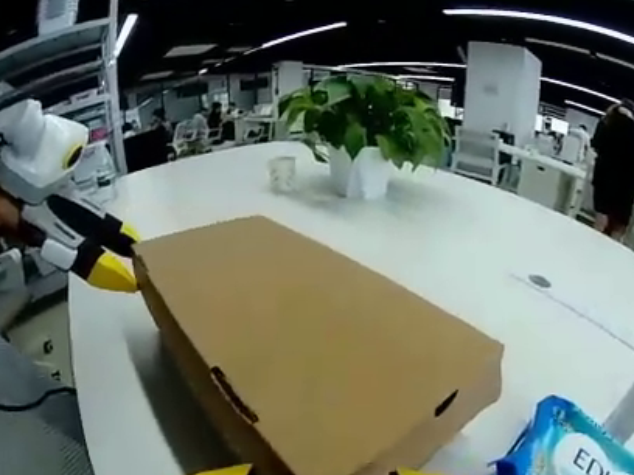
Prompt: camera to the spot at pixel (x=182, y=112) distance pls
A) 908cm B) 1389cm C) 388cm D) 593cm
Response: D) 593cm

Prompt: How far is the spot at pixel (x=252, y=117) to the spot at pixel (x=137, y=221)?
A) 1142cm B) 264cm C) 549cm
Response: C) 549cm

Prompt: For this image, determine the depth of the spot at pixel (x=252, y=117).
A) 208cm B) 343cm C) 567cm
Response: C) 567cm

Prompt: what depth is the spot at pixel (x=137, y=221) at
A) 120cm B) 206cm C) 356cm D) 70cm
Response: D) 70cm

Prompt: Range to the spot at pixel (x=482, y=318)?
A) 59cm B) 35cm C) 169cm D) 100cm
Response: B) 35cm

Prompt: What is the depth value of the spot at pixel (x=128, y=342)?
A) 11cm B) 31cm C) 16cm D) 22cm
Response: B) 31cm

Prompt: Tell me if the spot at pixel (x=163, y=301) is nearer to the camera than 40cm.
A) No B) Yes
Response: B) Yes

